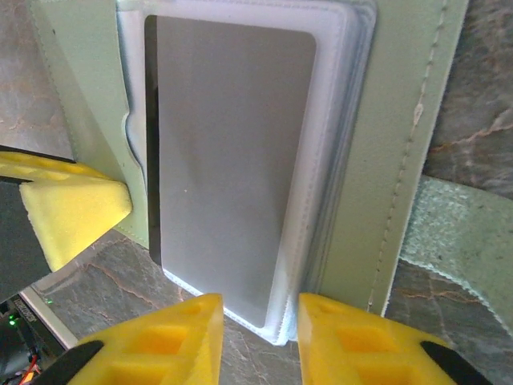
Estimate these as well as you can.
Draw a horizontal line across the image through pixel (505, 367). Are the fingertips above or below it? Above
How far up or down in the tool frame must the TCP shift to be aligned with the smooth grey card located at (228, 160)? 4.2 centimetres up
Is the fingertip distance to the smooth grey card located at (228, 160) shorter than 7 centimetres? Yes
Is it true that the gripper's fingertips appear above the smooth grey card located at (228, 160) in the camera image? No
